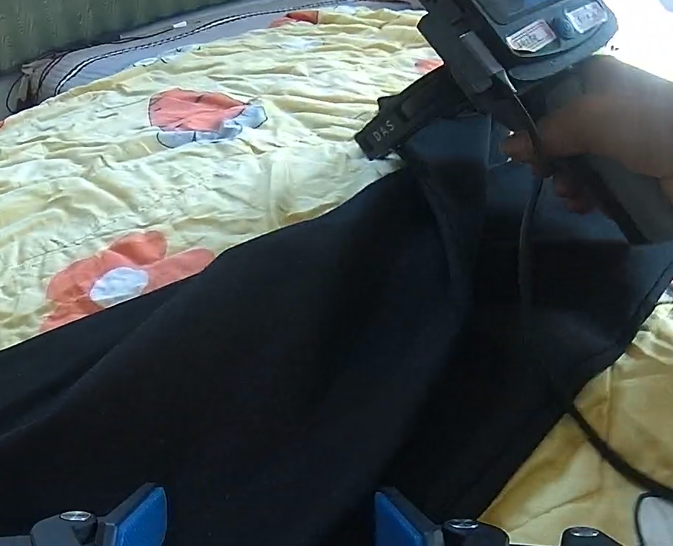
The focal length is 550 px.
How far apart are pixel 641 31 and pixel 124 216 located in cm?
101.0

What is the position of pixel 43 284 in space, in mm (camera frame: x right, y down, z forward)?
(-168, 2, 288)

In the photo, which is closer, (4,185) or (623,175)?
(623,175)

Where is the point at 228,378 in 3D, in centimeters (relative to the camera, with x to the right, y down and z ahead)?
(-3.7, 3.6, 18.5)

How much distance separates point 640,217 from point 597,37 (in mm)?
77

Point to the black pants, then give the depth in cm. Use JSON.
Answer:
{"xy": [209, 380], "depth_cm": 18.4}

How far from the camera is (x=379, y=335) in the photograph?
0.21 metres

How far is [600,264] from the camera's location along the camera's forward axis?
246 mm

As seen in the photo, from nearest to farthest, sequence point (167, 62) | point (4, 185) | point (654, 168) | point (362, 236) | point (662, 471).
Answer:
point (662, 471)
point (654, 168)
point (362, 236)
point (4, 185)
point (167, 62)

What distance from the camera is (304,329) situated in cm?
20.0

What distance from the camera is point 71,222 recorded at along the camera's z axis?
1.135 feet

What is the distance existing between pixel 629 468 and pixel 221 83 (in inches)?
21.79

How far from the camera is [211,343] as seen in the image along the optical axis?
193 millimetres

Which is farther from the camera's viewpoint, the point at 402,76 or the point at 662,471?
the point at 402,76

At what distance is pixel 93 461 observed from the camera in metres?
0.17

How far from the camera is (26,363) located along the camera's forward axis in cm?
21.6

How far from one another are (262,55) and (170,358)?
0.59m

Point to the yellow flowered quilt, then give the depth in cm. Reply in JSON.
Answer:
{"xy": [46, 203], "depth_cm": 37.2}

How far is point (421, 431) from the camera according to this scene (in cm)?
17.8
